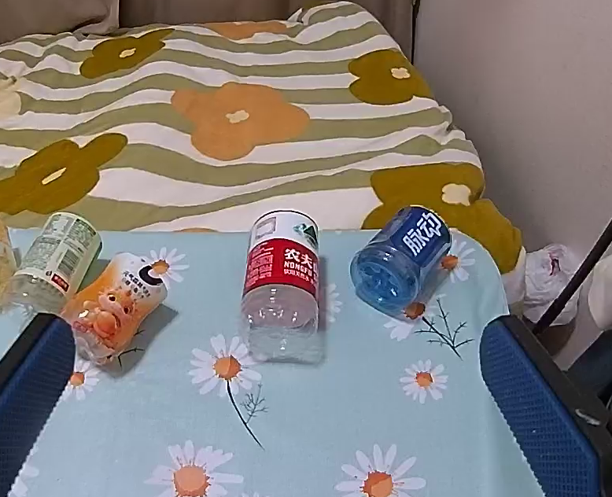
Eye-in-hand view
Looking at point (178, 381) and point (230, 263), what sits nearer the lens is point (178, 381).
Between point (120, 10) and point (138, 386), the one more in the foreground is point (138, 386).
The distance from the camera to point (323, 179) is 73.3 cm.
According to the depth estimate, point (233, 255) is 48.2 cm from the camera.
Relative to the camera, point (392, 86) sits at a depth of 106.9 cm.
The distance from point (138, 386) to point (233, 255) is 16.6 cm.
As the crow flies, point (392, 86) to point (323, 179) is 46.4 cm.
